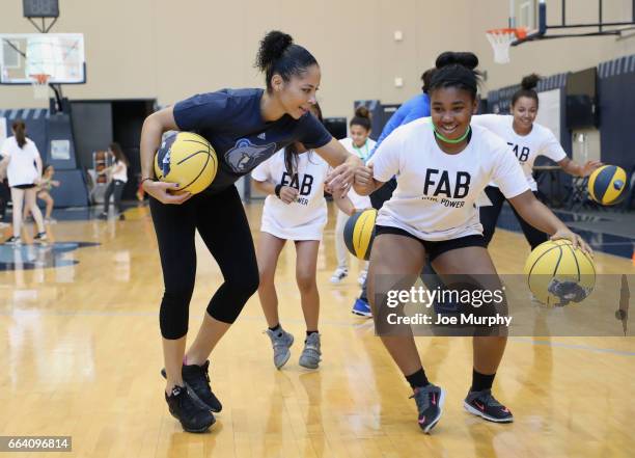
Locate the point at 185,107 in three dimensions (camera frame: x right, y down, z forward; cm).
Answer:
(-60, -55, 397)

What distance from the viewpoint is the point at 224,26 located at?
24312 mm

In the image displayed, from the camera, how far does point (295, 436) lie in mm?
3984

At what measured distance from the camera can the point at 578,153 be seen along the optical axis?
1841 cm

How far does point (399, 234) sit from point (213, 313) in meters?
1.01

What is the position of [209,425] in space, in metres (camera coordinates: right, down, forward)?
(-0.51, 0.91, 4.05)

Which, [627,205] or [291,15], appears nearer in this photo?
[627,205]

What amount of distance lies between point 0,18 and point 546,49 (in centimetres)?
1468

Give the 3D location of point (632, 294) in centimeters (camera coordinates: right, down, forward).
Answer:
(286, 59, 789)

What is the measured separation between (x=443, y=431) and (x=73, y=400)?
1.97 m

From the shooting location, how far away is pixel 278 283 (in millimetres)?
9195

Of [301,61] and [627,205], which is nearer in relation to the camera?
[301,61]

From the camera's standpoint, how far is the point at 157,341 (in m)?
6.24

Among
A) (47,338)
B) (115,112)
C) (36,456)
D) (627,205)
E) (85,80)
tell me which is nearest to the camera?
(36,456)

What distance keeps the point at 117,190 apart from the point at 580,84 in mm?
11078

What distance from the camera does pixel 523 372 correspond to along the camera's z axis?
5.14 metres

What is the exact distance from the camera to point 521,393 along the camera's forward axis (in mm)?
4684

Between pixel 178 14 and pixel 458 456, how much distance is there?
22169 mm

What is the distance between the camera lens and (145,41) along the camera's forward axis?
79.6ft

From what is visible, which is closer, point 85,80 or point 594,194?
point 594,194

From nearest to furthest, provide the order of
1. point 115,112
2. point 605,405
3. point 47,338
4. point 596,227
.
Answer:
point 605,405 → point 47,338 → point 596,227 → point 115,112

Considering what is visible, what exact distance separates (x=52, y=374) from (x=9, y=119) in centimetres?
1995

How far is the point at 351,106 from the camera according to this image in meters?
24.5
